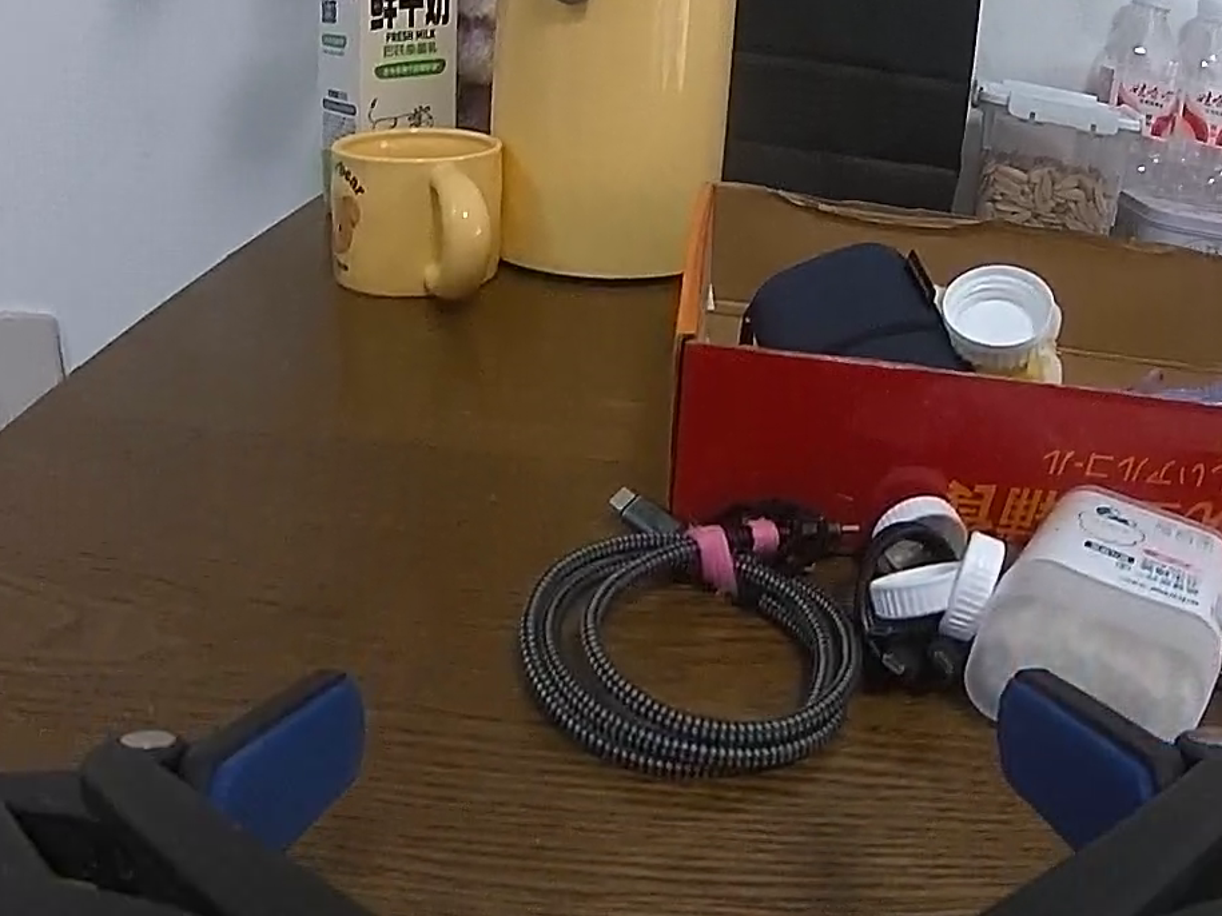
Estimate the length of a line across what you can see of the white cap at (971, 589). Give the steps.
Actual span: about 3.0 cm
Opposite edges: (953, 638), (993, 536)
Span in pixels = sqrt((993 - 953)^2 + (638 - 536)^2) = 110 px
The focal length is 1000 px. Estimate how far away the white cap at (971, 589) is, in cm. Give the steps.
Depth = focal length * actual span / span in pixels = 1000 * 3.0 / 110 = 27.3 cm
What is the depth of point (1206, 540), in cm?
27.1
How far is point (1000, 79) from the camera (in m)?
0.737
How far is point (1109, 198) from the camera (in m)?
0.638
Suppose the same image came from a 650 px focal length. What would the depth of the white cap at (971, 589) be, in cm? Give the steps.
Depth = focal length * actual span / span in pixels = 650 * 3.0 / 110 = 17.7 cm
